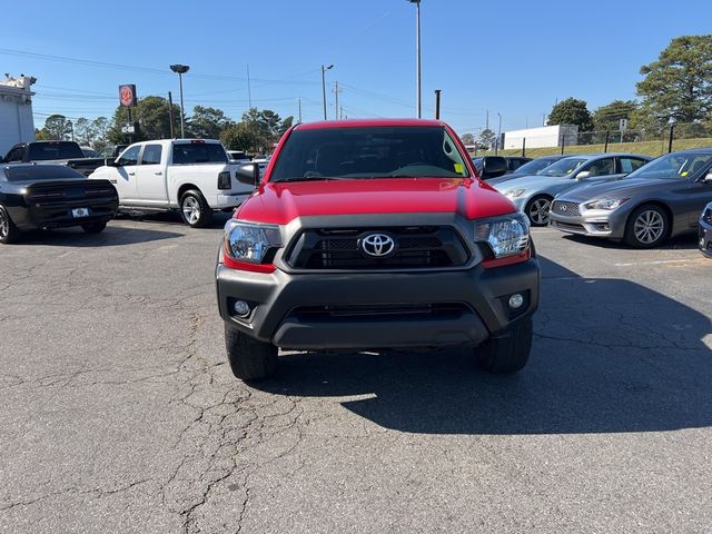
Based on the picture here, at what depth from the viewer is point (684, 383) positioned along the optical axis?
379cm

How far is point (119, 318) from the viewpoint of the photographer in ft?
18.2

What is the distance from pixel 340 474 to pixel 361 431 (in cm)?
46

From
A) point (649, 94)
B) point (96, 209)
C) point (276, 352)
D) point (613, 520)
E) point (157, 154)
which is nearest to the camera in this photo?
point (613, 520)

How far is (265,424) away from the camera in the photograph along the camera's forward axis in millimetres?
3330

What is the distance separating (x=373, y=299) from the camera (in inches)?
119

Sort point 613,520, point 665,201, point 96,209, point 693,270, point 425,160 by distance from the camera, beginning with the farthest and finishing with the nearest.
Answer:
point 96,209 > point 665,201 > point 693,270 > point 425,160 > point 613,520

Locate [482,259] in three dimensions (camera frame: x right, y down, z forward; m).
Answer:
(0.72, -0.04, 3.15)

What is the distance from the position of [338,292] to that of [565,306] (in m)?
3.51

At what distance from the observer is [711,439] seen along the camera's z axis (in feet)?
10.1

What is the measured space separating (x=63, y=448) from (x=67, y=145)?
18.4m

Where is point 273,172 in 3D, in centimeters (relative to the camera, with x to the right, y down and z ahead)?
(-67, -76, 448)

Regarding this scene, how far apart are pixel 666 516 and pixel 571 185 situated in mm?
9845

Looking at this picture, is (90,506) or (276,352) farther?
(276,352)

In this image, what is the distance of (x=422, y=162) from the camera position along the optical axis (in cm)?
451

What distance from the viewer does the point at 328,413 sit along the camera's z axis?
3.47 metres

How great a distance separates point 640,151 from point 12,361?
36655 millimetres

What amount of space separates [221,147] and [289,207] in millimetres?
10452

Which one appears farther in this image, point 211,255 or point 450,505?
point 211,255

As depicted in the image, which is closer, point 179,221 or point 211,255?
point 211,255

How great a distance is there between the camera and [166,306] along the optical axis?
596cm

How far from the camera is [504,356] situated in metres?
3.69

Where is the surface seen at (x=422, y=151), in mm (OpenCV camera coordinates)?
(553, -962, 4609)
